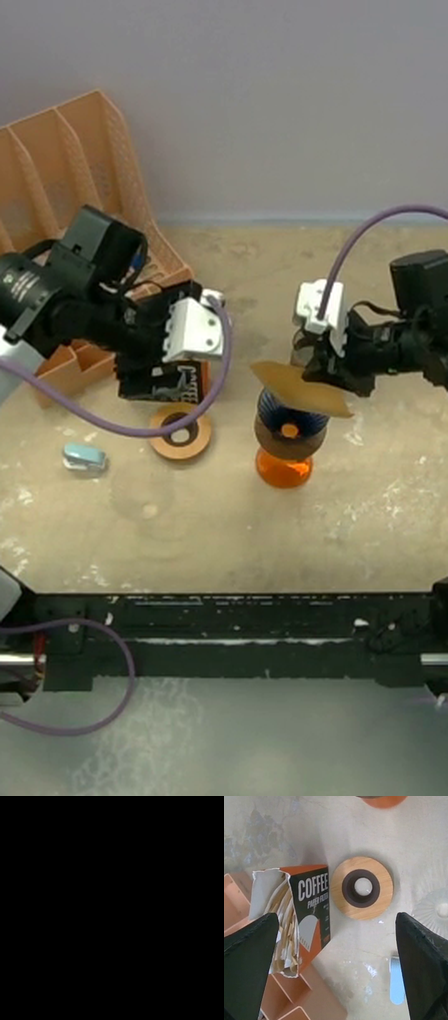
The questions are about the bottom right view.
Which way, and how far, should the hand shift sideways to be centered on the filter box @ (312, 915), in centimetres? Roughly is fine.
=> left: 5
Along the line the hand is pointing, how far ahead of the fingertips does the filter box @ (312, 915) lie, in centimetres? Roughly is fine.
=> 13
